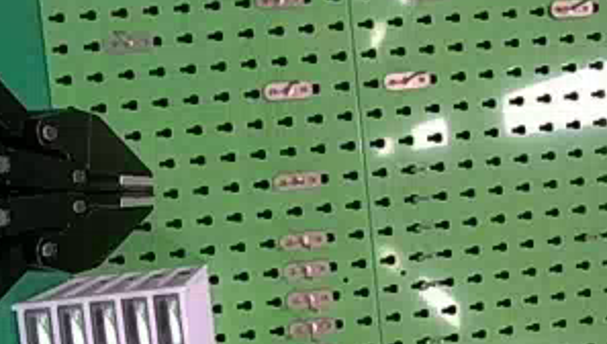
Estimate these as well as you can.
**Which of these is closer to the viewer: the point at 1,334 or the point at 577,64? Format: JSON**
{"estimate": "point at 1,334"}

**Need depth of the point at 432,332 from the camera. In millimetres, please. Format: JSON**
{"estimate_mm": 738}

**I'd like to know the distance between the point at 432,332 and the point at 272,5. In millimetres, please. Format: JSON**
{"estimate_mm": 613}

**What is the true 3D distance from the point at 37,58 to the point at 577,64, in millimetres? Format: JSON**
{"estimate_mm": 885}

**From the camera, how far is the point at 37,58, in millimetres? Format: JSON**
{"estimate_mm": 710}

